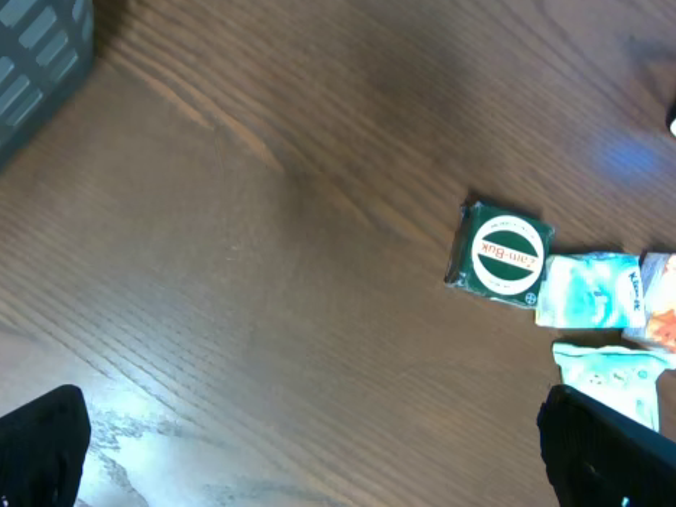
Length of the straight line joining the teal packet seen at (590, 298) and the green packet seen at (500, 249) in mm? about 74 millimeters
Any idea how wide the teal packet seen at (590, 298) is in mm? about 53 millimeters
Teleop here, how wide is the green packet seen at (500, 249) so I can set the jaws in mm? about 65 millimeters
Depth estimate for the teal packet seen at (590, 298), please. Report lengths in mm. about 332 millimeters
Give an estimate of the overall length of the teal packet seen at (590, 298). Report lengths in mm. about 75 millimeters
